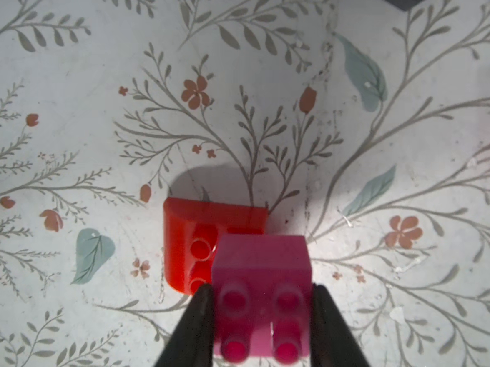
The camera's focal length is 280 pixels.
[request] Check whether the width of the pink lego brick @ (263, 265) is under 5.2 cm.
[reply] yep
